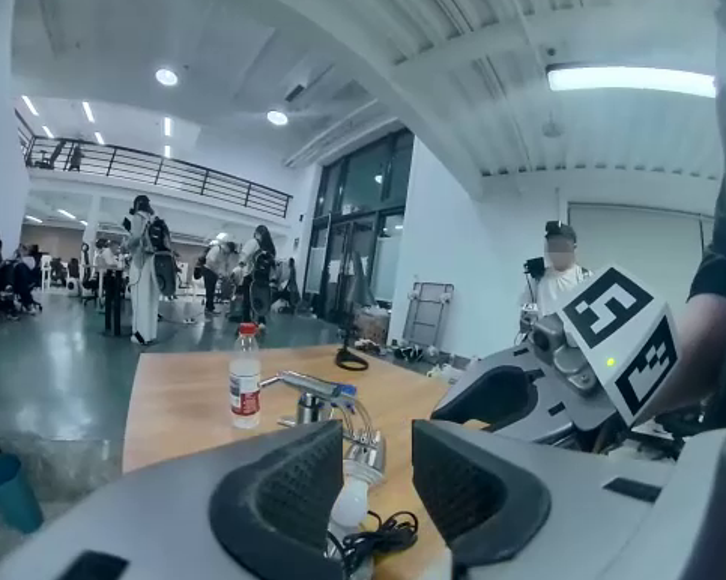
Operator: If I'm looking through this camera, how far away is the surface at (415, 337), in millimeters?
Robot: Approx. 3182mm
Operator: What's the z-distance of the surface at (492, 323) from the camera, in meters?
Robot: Approx. 2.512m
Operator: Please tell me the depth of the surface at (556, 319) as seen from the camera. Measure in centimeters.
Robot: Approx. 14.1cm
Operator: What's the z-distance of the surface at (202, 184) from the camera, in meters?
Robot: Approx. 4.584m
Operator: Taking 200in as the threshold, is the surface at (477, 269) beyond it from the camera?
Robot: No
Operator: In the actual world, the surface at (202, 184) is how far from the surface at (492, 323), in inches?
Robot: Approx. 253.8in
